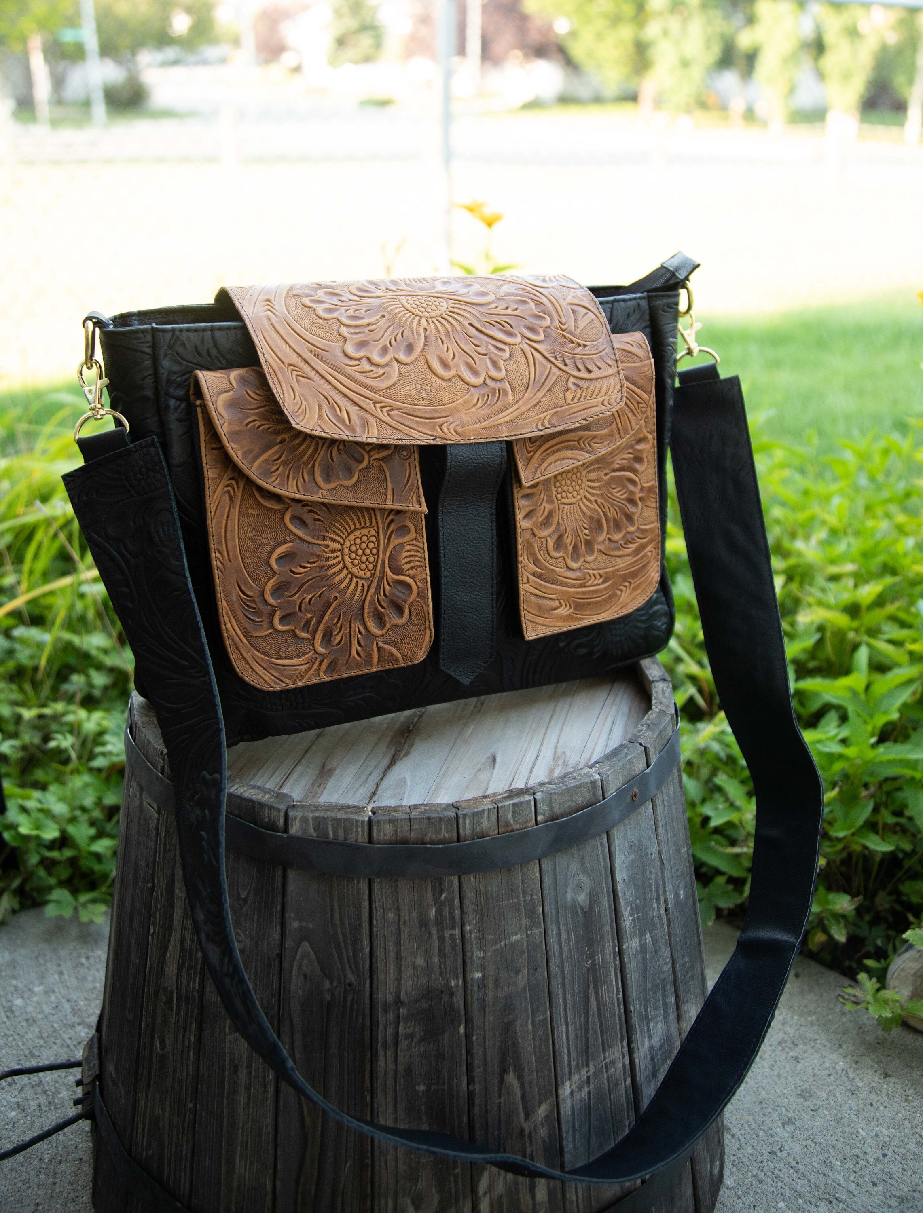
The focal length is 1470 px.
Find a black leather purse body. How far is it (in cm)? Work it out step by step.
Pixel: (449, 527)
Edge pixels: (114, 405), (672, 619)
Apparent span = sqrt((672 - 114)^2 + (619 - 405)^2) = 598 px
Actual span: about 37.1 cm
Distance from the camera = focal length * actual span / apparent span = 1470 * 37.1 / 598 = 91.2 cm
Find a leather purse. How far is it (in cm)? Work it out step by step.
Pixel: (436, 581)
Edge pixels: (225, 290), (763, 1032)
Apparent span = sqrt((763 - 225)^2 + (1032 - 290)^2) = 917 px
Actual span: about 55.3 cm
Distance from the camera = focal length * actual span / apparent span = 1470 * 55.3 / 917 = 88.6 cm
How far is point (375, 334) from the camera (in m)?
0.874
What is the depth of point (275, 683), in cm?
87.7
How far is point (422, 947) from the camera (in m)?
0.816
